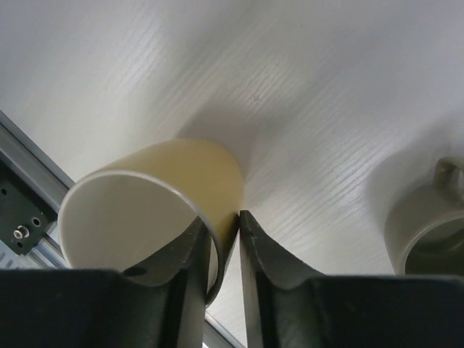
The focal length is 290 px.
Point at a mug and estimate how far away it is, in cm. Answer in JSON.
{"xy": [131, 206], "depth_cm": 16.5}
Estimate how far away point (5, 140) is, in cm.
25.1
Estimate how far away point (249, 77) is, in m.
0.19
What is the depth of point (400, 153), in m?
0.18
